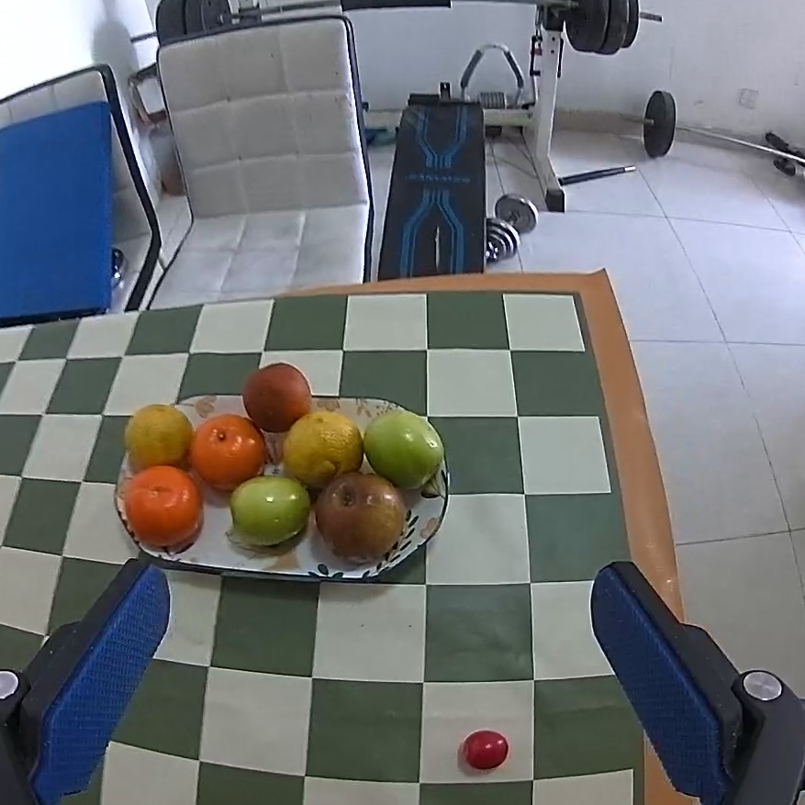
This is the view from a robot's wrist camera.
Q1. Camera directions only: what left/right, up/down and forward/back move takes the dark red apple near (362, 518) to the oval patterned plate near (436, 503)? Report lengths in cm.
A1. 5.4 cm right; 0.3 cm up; 4.2 cm forward

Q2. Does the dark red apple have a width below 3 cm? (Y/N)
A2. N

